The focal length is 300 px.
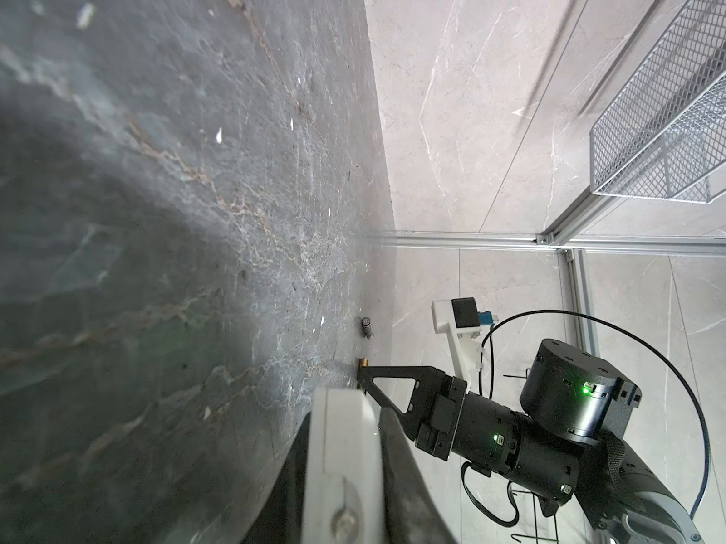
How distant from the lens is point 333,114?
0.674ft

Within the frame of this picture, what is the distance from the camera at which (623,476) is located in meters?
0.265

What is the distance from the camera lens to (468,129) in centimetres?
49.1

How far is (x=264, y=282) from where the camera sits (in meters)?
0.124

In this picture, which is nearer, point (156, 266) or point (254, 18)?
point (156, 266)

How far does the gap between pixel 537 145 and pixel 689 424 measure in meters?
0.697

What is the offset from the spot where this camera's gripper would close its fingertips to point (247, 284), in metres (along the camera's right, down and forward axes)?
(-0.038, -0.043, 0.015)

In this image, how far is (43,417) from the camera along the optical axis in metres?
0.051

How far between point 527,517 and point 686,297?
0.623 meters

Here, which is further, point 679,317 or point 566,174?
point 679,317

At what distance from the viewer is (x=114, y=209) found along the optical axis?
6.0 centimetres

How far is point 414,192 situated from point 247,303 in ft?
2.031

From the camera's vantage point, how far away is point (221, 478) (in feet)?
0.336

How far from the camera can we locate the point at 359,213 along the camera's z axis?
308 millimetres

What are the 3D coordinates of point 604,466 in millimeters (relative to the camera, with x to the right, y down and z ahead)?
(199, 150, 267)

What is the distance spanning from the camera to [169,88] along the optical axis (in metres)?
0.072

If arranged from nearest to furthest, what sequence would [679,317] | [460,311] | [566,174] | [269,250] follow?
[269,250]
[460,311]
[566,174]
[679,317]

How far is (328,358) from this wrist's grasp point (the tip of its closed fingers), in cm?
12.7

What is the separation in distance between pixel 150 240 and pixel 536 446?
1.069ft

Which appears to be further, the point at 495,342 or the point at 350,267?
the point at 495,342

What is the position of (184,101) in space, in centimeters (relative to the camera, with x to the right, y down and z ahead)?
(-4.7, -4.2, 7.7)

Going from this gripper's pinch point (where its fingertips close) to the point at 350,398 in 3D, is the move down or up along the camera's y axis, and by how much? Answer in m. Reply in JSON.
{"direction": "up", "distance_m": 0.017}

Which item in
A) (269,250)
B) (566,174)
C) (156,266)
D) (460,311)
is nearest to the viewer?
(156,266)

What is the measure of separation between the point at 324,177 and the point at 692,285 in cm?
102.8

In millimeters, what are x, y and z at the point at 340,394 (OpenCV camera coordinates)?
(-6, 28, 77)

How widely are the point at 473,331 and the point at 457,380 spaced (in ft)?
0.197

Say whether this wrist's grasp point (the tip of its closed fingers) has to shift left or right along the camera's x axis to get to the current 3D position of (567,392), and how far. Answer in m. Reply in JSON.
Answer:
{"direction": "right", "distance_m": 0.171}
